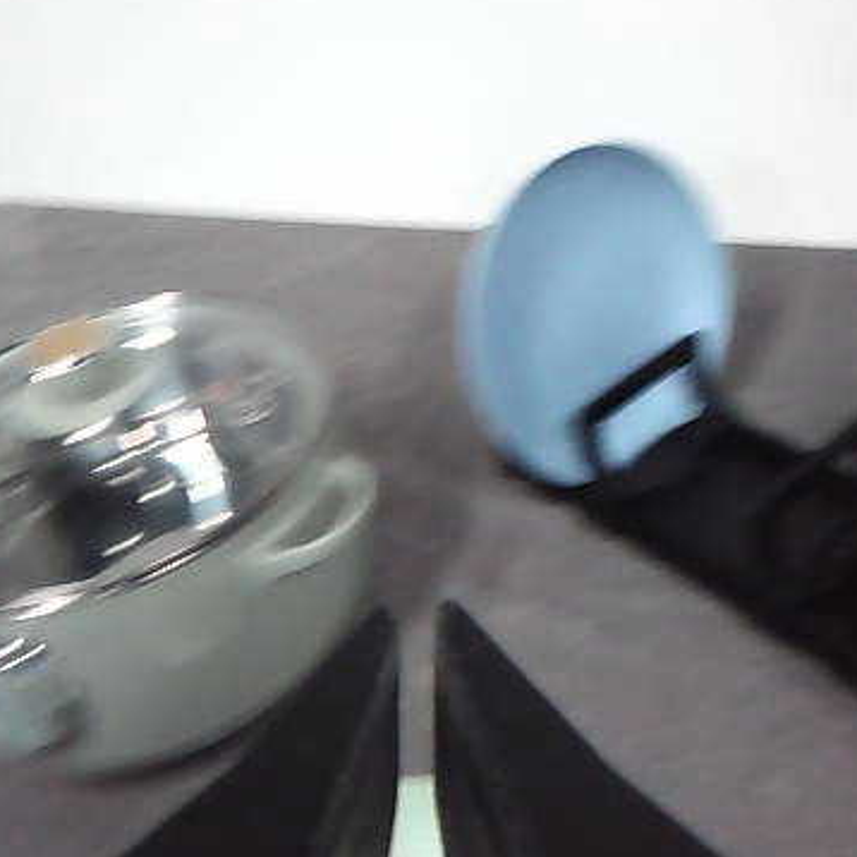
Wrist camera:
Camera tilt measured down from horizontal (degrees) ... 39 deg
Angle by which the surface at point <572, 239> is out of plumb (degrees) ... 10 deg
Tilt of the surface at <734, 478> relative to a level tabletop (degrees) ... 1 deg
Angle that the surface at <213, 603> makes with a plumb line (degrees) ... 8 deg
